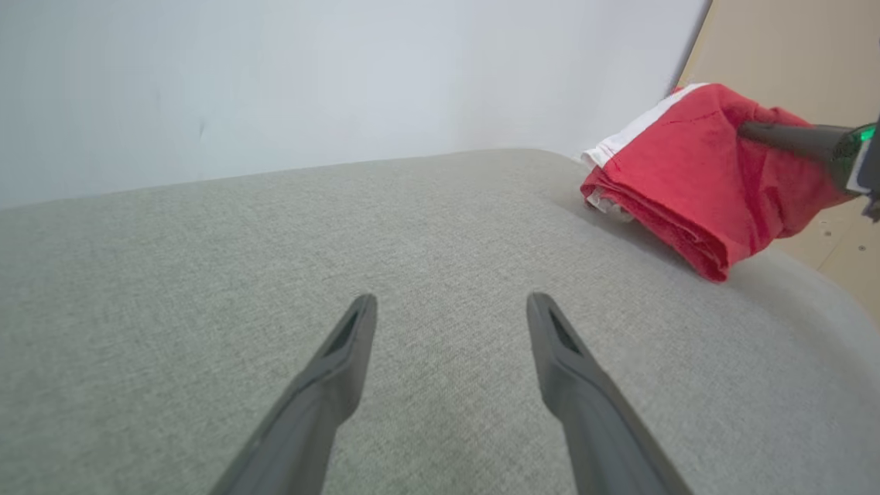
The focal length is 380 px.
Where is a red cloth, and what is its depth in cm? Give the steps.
Location: (724, 194)
Opposite edges: (664, 112), (757, 252)
Apparent size = √((757 − 664)² + (252 − 112)²) = 168 px
Real size ≈ 13.2 cm
Depth = focal length × real size / apparent size = 380 × 13.2 / 168 = 29.9 cm
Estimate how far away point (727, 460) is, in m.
0.144
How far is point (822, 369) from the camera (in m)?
0.214
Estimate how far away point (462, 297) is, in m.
0.189
